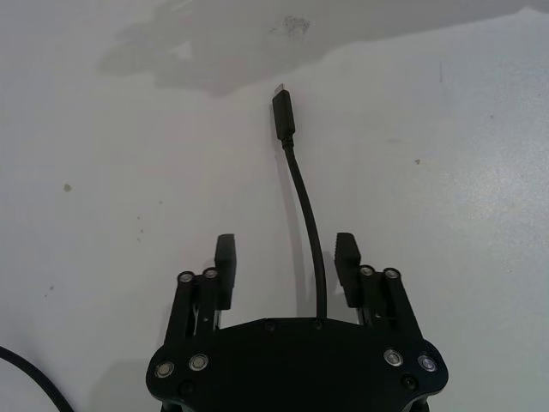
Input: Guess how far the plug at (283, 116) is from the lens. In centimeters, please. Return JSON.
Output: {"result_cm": 19.4}
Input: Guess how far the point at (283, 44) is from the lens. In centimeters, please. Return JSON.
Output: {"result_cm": 22.4}
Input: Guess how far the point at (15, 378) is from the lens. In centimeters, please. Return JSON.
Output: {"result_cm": 16.4}
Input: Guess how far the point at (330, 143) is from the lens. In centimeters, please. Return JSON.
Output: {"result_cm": 19.8}
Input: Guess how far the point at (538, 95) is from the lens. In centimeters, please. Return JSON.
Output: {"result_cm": 20.5}
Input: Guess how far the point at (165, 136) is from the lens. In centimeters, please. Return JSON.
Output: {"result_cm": 20.4}
